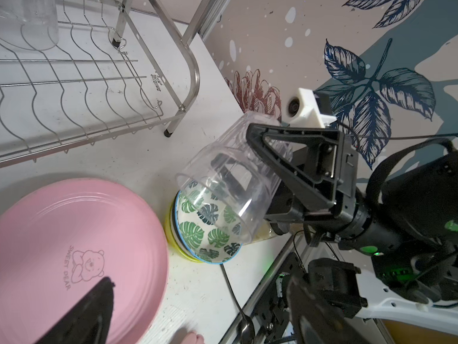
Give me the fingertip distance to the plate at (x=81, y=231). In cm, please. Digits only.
22.3
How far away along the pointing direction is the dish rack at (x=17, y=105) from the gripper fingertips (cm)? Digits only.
24.2
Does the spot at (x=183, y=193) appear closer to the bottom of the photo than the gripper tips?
no
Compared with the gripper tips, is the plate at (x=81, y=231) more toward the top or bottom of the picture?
top
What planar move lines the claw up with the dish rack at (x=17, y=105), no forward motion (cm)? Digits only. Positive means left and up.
[26.2, 3.5]
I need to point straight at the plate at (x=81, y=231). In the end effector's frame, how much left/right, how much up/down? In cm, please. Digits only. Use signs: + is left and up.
[15.0, -9.4]
